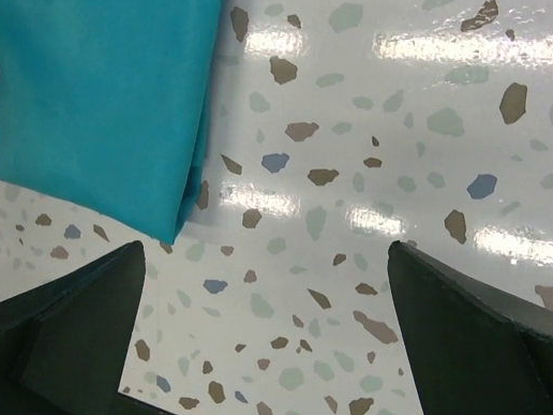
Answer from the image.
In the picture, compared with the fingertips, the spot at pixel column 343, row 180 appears higher.
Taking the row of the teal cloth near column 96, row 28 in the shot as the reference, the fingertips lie below it.
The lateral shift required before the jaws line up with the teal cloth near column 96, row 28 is 4.3in to the left.
